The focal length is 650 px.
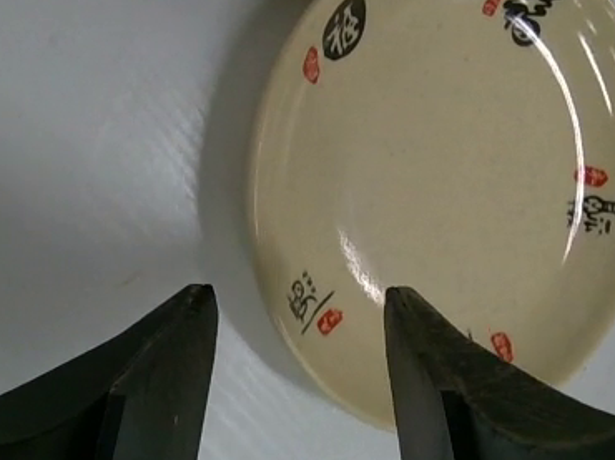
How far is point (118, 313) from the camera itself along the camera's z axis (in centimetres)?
16.2

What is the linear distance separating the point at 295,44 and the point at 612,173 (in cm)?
13.0

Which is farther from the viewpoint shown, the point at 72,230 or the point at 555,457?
the point at 72,230

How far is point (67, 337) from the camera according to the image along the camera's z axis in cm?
15.7

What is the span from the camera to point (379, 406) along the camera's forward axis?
0.609 feet

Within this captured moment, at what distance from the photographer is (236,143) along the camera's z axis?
0.169 metres

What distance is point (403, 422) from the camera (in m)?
0.118

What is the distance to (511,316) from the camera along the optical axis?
217 mm

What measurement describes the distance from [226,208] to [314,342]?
4.4 cm

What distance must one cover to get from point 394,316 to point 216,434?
76 mm

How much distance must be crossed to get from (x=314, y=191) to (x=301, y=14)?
0.048 metres

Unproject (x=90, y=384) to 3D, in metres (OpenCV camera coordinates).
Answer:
(-0.030, 0.021, 0.090)

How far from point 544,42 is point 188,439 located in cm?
16.5

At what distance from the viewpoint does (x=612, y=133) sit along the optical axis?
220 millimetres

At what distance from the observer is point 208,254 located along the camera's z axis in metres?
0.170

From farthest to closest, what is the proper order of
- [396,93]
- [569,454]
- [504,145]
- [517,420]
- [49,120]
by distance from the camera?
[504,145] > [396,93] > [49,120] > [517,420] > [569,454]

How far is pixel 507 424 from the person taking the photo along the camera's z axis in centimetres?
6.9

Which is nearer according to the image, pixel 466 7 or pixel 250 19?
pixel 250 19

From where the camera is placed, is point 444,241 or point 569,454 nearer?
point 569,454

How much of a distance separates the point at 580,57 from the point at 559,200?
0.157 ft

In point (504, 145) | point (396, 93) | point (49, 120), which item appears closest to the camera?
point (49, 120)

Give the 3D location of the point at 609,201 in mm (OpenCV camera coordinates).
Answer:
(105, -10, 224)

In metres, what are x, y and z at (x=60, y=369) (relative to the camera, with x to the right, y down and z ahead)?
(-0.036, 0.020, 0.096)
